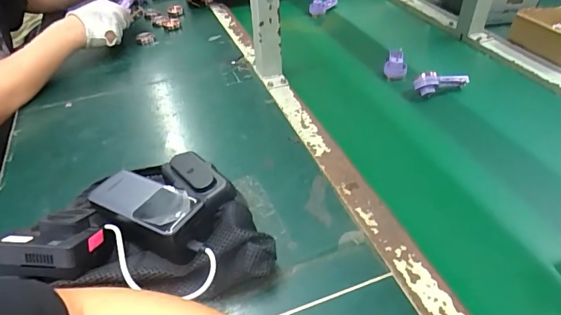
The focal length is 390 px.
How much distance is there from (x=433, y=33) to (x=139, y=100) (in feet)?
2.14

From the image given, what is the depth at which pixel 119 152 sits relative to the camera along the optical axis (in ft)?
1.75

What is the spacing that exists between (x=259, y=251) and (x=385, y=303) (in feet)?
0.42

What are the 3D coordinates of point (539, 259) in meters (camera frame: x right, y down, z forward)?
(0.277, 0.110, 0.421)

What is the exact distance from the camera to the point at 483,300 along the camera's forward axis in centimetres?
43.5

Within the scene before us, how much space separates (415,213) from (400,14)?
628mm

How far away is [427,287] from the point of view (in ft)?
1.25

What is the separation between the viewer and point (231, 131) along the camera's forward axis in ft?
1.91

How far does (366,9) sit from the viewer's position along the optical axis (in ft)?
3.31

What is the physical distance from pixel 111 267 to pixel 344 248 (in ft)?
0.78

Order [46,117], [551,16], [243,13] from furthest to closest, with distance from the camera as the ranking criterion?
1. [243,13]
2. [551,16]
3. [46,117]

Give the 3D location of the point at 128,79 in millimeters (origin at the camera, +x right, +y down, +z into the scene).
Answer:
(-268, -139, 695)

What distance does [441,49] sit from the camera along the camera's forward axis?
0.86 meters

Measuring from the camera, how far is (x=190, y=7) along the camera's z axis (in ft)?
3.06

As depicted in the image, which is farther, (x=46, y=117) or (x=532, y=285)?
(x=46, y=117)

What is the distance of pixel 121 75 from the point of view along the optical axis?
2.305 feet

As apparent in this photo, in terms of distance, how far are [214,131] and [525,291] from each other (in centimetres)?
43.4

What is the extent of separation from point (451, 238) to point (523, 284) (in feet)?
0.30

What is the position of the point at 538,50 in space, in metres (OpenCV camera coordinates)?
(0.477, -0.198, 0.727)

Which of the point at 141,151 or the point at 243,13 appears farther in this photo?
the point at 243,13

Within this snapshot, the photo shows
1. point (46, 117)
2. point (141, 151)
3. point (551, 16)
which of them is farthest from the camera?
point (551, 16)

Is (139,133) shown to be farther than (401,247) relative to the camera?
Yes

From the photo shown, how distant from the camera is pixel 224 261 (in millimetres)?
373
